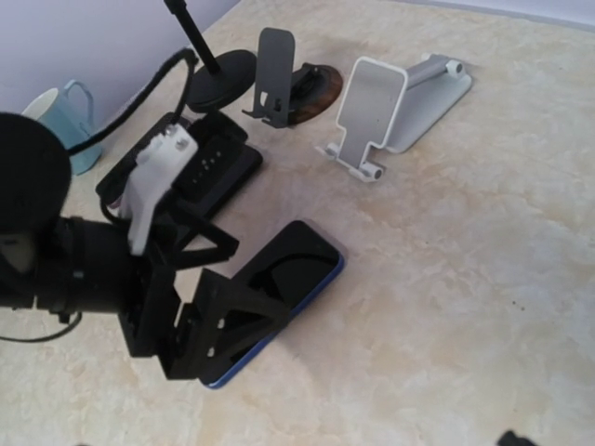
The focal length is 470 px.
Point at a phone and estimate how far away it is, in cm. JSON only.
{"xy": [300, 262], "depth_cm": 37.5}
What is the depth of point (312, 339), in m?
0.339
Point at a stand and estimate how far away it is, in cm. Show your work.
Pixel: (422, 92)
Endpoints: (353, 70), (420, 137)
Size in the image = √((420 − 353)² + (137 − 70)²) = 95 px
Physical size ≈ 8.5 cm
Depth = focal length × physical size / size in the image = 470 × 8.5 / 95 = 42.1 cm
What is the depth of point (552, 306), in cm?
27.6
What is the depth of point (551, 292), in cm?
28.1
